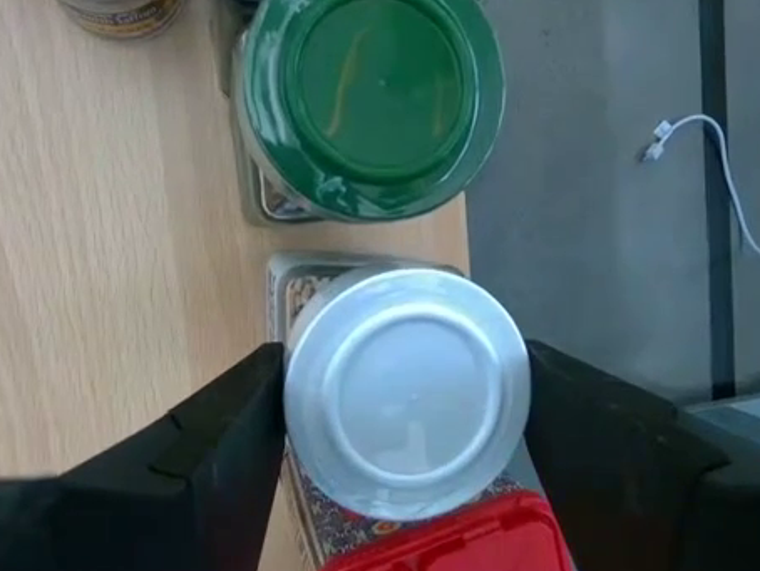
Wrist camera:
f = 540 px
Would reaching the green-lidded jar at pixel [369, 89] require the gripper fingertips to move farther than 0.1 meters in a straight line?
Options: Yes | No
No
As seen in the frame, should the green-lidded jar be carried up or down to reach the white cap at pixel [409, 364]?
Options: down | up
down
